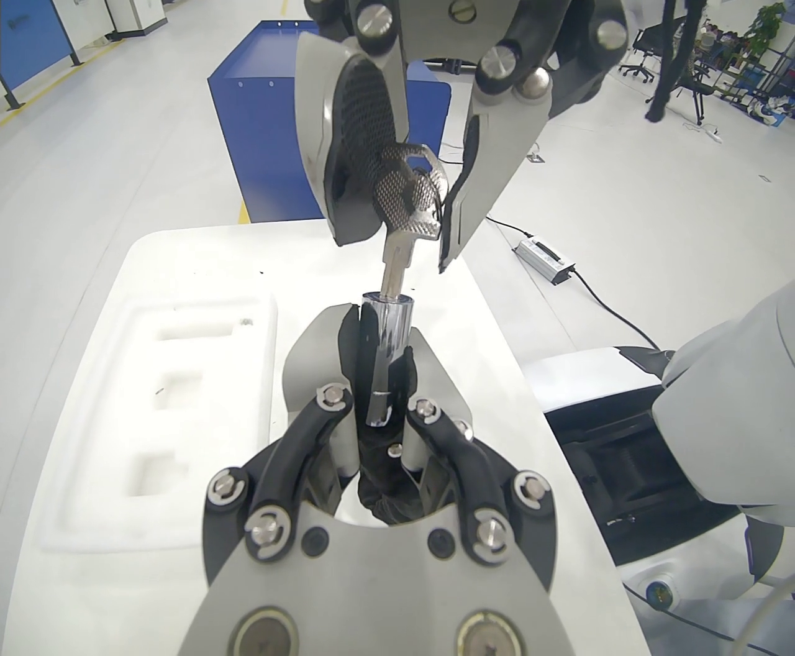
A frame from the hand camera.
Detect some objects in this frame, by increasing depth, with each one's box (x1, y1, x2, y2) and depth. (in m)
1. white foam tray: [41, 296, 276, 553]; 0.336 m
2. blue metal cabinet: [208, 21, 451, 222]; 0.467 m
3. silver power adapter: [514, 236, 575, 285]; 1.436 m

